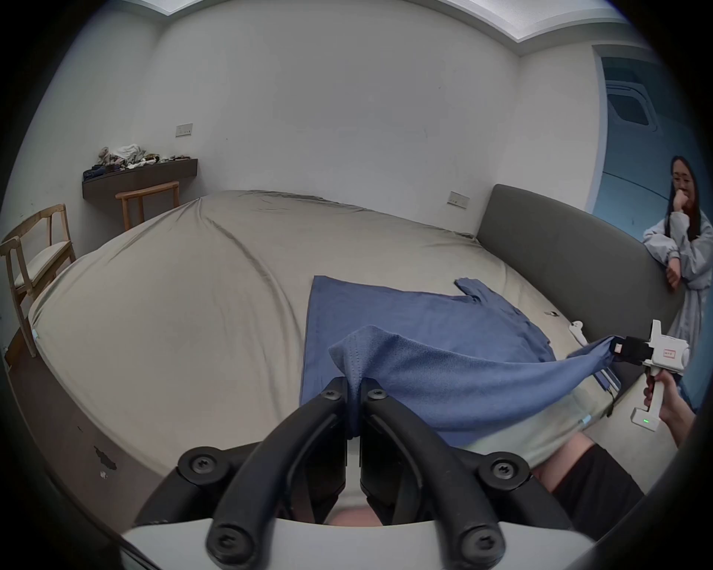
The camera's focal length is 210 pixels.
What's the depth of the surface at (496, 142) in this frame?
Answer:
Approximately 113.9 cm.
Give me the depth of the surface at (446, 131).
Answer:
About 113.1 cm from the camera.
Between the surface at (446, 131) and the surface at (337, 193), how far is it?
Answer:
Approximately 90.6 cm.
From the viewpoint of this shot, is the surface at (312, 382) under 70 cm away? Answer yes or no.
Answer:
yes
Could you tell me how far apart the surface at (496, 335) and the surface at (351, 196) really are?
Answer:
The distance is about 124.9 cm.
